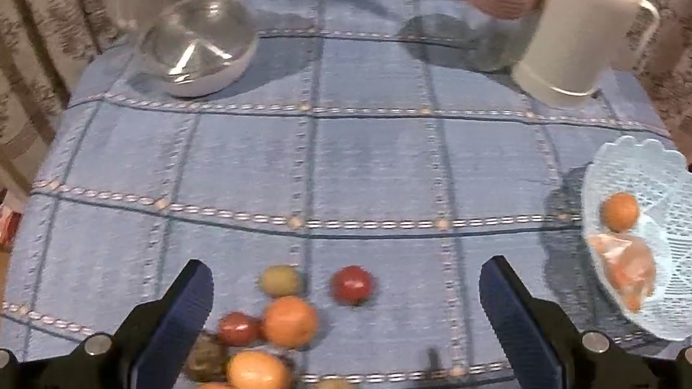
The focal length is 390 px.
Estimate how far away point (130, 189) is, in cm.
33.5
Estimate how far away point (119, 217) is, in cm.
31.6
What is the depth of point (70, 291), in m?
0.269
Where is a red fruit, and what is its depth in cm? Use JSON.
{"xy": [351, 283], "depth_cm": 28.4}
